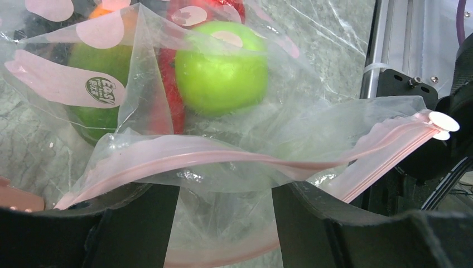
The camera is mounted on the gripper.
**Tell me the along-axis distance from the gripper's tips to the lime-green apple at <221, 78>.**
1.9 in

